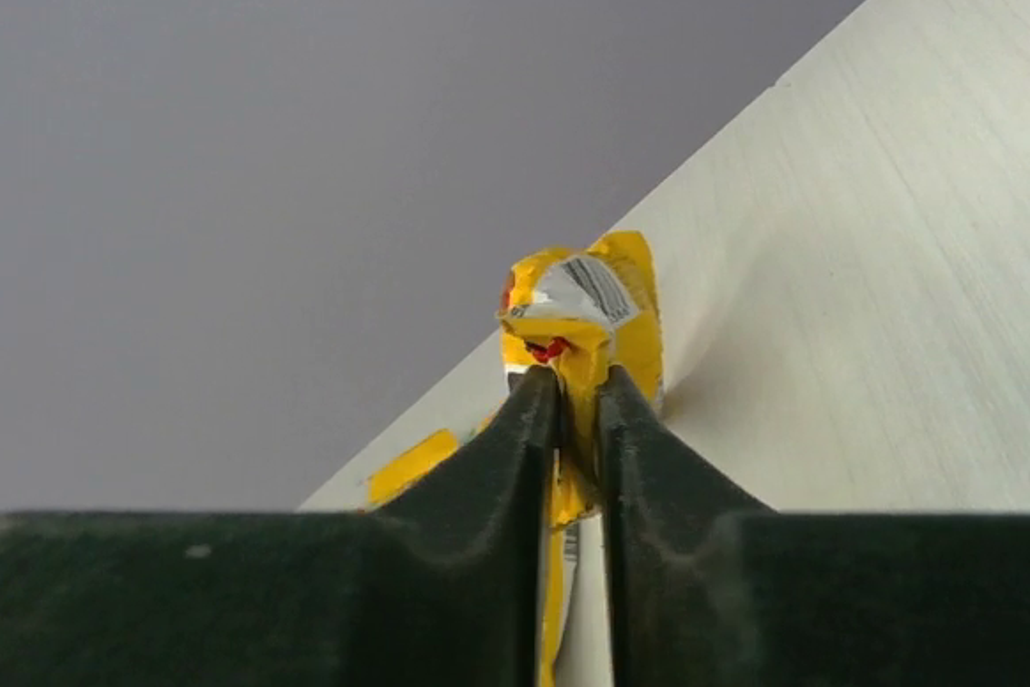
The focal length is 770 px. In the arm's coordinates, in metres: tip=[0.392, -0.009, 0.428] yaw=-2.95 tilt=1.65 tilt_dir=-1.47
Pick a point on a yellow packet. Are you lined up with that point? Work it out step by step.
Yellow packet: at (577, 316)
Going straight down, the gripper lands at: (576, 381)
Offset right in the image ≈ 0.011 m
Offset up in the image ≈ 0.004 m
Image right, in the arm's axes = (cos(yaw), sin(yaw)) = (cos(-2.95), sin(-2.95)) = (-0.982, -0.190)
Image up, in the arm's axes = (-sin(yaw), cos(yaw)) = (0.190, -0.982)
Move = offset right × image right + offset up × image up = 0.011 × (-0.982, -0.190) + 0.004 × (0.190, -0.982) = (-0.010, -0.006) m
Goal = tip + move = (0.392, -0.009) + (-0.010, -0.006) = (0.382, -0.015) m
Distance to move = √((-0.010)² + (-0.006)²) = 0.012 m
Lined up (within 0.02 m)? 0.012 < 0.02, so yes
